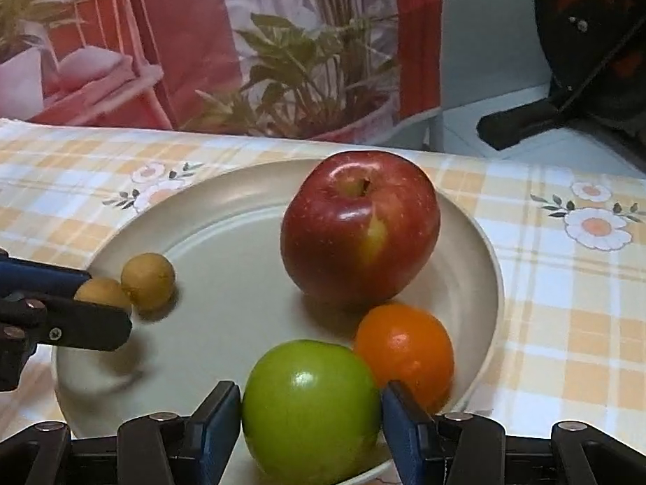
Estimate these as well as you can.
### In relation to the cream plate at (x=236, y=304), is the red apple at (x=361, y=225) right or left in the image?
right

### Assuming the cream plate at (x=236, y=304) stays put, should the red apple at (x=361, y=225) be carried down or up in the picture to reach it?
down

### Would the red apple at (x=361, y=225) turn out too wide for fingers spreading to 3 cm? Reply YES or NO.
YES

